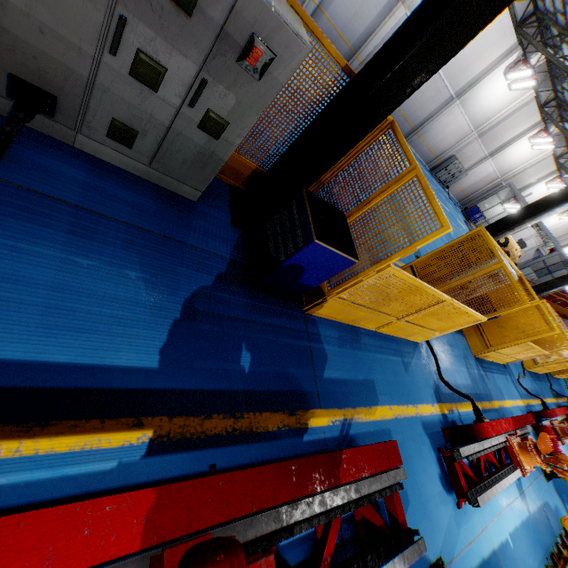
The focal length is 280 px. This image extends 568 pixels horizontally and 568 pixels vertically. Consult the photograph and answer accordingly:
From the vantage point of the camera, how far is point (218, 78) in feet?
8.51

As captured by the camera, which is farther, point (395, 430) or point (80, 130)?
point (395, 430)

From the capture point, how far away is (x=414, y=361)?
6180mm

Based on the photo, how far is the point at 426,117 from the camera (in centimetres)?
2142

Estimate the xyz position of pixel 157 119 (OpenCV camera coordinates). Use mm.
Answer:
(-1264, -1645, 2838)

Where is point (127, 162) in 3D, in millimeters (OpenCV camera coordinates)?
(-1783, -1379, 3232)

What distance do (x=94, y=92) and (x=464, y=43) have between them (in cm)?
345

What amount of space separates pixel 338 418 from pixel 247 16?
4.37 m

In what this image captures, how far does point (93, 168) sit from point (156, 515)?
10.5 ft

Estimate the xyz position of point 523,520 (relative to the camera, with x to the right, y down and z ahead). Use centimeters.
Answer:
(531, 525, 631)

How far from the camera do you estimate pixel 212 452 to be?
8.45 feet

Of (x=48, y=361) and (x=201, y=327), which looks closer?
(x=48, y=361)

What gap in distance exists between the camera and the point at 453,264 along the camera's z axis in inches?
264

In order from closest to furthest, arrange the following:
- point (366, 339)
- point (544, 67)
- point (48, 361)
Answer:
point (48, 361), point (366, 339), point (544, 67)

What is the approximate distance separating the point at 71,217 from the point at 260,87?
7.10 ft

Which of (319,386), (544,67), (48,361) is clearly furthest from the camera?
(544,67)

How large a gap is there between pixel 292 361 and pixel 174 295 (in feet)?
5.66

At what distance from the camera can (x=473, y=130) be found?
2294 centimetres

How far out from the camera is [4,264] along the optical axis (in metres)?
2.17

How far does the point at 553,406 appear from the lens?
587 inches

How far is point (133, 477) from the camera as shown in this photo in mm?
2121

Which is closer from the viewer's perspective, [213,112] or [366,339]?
[213,112]

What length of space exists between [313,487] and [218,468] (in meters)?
0.85
